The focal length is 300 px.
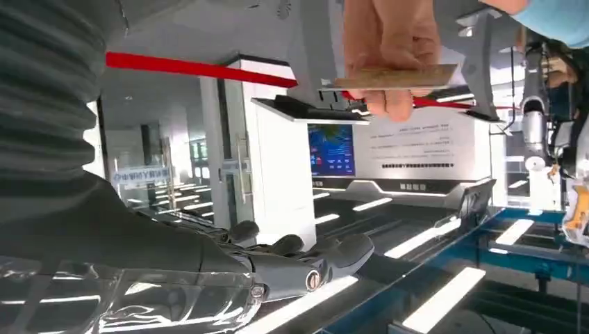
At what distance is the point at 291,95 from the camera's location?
1.258m

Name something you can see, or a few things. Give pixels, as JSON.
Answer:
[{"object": "card", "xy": [397, 77]}]

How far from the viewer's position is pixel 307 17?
1264mm
